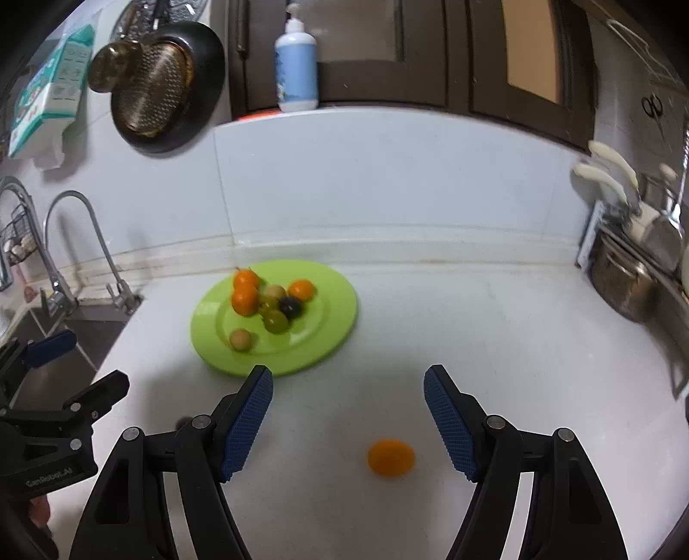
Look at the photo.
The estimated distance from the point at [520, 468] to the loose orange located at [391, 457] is 14.5 centimeters.
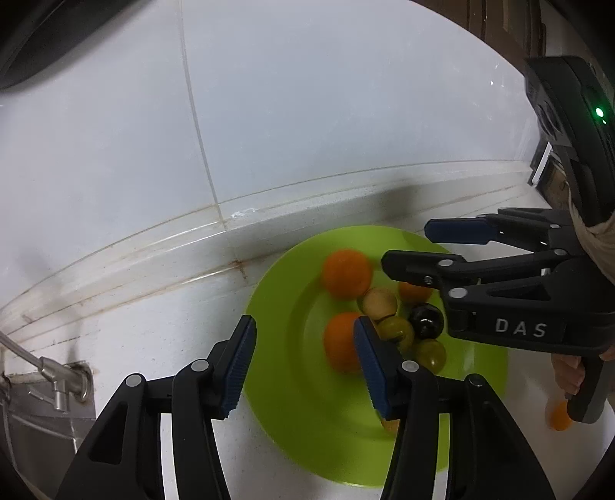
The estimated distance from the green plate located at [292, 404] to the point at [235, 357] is 7.2 centimeters.
